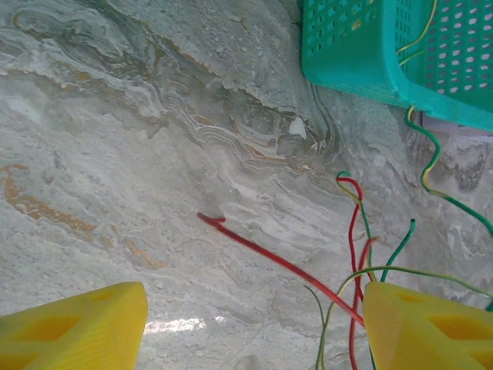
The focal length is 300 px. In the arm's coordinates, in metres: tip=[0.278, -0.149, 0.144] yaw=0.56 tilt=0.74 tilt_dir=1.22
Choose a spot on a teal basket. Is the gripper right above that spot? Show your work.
Teal basket: pixel (353, 38)
Where the gripper would land: (140, 235)
Offset right in the image ~ 0.113 m
Offset up in the image ~ 0.127 m
Image right, in the arm's axes = (cos(yaw), sin(yaw)) = (cos(0.56), sin(0.56)) = (0.847, 0.531)
Image up, in the arm's axes = (-sin(yaw), cos(yaw)) = (-0.531, 0.847)
Move = offset right * image right + offset up * image up = 0.113 * (0.847, 0.531) + 0.127 * (-0.531, 0.847) = (0.028, 0.168) m
New position = tip + move = (0.278, -0.149) + (0.028, 0.168) = (0.306, 0.019) m
Distance to move = sqrt(0.028**2 + 0.168**2) = 0.170 m
Lined up (within 0.02 m)? 0.170 >= 0.02, so no
